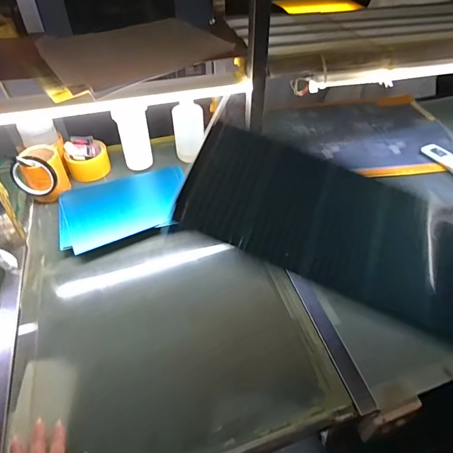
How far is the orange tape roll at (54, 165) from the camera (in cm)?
81.9
